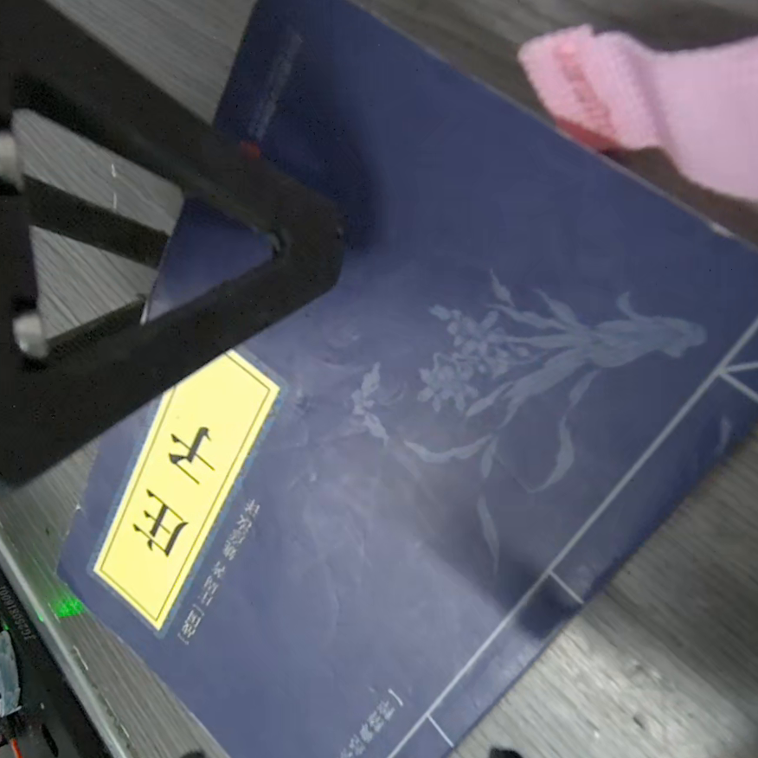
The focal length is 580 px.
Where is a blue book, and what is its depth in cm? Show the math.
Location: (350, 523)
Endpoints: (206, 728), (563, 137)
Apparent size = √((563 - 206)² + (728 - 137)²) = 690 px
Actual size ≈ 18.3 cm
Distance = focal length × actual size / apparent size = 580 × 18.3 / 690 = 15.4 cm
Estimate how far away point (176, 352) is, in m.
0.102
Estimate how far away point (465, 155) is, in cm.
12.2
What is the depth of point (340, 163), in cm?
13.2
